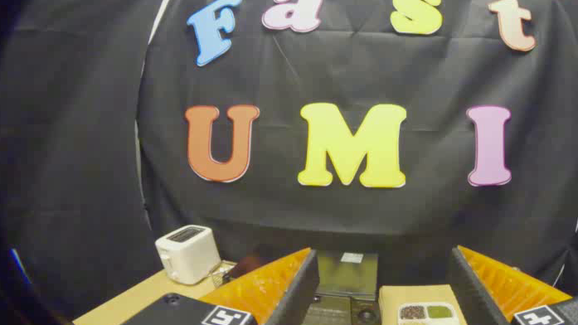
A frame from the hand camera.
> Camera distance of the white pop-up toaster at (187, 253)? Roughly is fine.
30 in
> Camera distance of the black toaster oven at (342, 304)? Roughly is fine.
18 in
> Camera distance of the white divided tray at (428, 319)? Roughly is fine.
20 in
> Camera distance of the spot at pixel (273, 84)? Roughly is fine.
36 in
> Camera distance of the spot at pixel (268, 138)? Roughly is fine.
36 in
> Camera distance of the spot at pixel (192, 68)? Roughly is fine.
40 in
